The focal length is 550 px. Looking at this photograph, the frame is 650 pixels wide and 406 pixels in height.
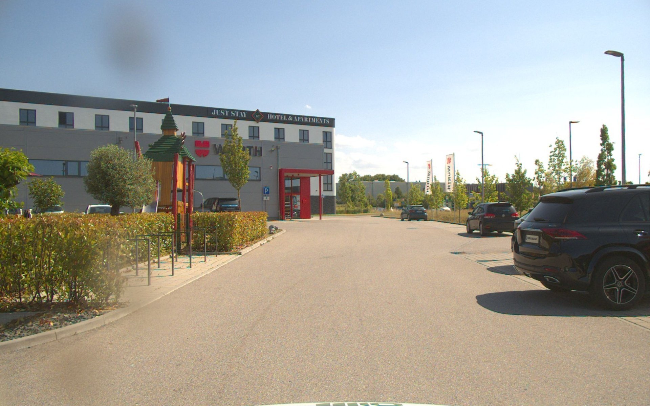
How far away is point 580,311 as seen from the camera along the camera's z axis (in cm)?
777

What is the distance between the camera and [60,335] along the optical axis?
19.1 feet

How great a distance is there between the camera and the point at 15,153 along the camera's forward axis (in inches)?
349

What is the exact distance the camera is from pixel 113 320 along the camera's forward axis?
6.65 meters

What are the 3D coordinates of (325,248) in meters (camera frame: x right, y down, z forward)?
(-0.16, 1.57, 18.44)

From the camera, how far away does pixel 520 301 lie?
8378 mm

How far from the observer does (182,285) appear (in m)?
9.79

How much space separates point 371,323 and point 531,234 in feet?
12.2

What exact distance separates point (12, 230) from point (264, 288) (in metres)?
4.01

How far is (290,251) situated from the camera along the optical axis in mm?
17043

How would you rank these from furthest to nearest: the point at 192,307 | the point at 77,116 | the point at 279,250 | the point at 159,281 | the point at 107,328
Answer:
1. the point at 77,116
2. the point at 279,250
3. the point at 159,281
4. the point at 192,307
5. the point at 107,328

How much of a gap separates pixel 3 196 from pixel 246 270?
512 centimetres

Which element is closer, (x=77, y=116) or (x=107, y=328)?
(x=107, y=328)

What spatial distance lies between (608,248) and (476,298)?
2059mm

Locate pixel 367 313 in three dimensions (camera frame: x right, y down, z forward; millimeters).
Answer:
(507, 1476, 7465)

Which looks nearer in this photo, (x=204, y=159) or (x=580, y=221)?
(x=580, y=221)

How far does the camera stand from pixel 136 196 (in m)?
14.5

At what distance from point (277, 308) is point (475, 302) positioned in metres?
3.05

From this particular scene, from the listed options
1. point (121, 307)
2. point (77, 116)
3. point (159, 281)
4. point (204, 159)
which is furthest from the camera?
point (77, 116)

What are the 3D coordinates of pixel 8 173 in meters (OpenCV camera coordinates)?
(-5.06, -0.40, 8.59)

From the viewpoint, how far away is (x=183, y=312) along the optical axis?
289 inches

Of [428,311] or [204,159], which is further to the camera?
[204,159]

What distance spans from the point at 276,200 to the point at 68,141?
17.2 metres
